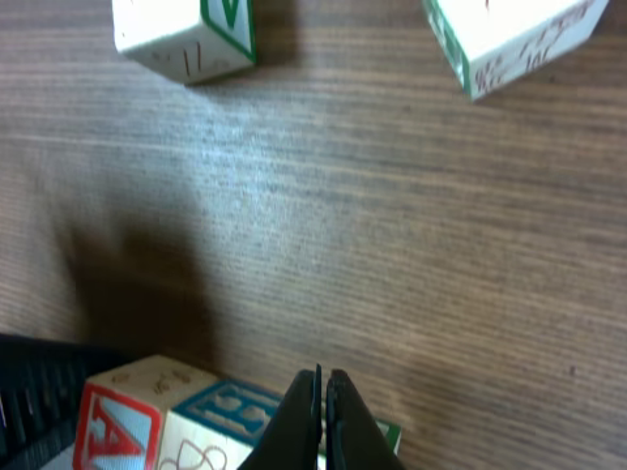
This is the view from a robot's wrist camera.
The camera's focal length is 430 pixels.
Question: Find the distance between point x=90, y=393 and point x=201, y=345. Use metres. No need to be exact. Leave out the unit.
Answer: 0.04

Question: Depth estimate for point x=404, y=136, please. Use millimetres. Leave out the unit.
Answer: 123

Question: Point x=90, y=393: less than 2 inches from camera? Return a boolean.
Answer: False

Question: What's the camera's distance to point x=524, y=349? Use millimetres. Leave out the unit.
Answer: 111

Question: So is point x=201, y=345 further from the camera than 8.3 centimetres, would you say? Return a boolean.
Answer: True

